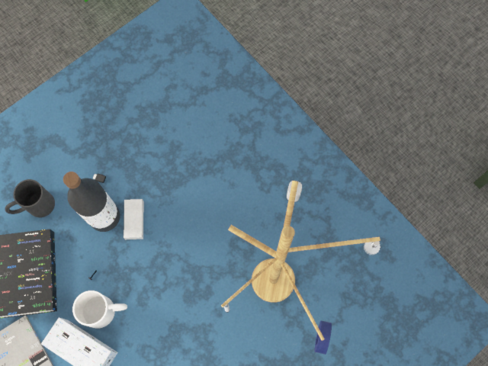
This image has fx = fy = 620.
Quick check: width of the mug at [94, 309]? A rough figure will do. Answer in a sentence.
Measured across, the mug at [94, 309] comes to 0.1 meters.

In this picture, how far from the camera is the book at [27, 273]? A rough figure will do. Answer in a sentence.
The depth of the book at [27, 273] is 1.4 meters.

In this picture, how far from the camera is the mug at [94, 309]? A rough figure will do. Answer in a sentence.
The mug at [94, 309] appears at a camera distance of 1.4 meters.

